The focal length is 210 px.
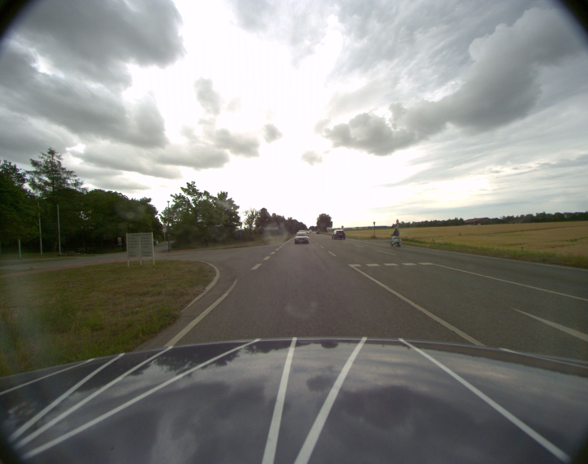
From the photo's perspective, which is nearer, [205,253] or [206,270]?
[206,270]

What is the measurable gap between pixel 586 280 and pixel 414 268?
4437 millimetres

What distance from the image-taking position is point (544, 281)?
6.23m

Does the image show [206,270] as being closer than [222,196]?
Yes

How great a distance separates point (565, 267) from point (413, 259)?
5.05 m

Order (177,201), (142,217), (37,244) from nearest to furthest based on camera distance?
(177,201), (37,244), (142,217)

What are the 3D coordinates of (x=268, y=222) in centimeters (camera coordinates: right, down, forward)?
(-814, -371, 6365)

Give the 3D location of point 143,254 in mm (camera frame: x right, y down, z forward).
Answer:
(-7802, 1044, 10646)

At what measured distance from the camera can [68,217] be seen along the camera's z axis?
3066cm

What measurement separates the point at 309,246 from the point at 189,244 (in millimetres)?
20826

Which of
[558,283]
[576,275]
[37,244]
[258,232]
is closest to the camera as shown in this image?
[558,283]

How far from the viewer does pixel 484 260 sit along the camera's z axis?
1009 centimetres

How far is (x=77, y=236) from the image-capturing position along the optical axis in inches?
1865

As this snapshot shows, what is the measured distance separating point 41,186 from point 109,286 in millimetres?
40190

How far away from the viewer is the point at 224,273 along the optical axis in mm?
8967

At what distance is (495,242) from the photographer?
19.0 m

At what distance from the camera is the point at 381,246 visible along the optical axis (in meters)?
19.7

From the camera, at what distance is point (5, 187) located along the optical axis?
1906 cm

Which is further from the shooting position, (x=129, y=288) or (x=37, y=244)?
(x=37, y=244)

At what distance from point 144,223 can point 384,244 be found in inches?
1815

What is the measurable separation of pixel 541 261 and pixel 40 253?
5017cm

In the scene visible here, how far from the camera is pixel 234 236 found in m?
42.7

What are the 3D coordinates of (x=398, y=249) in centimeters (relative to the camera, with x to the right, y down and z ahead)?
(821, 119, 1644)
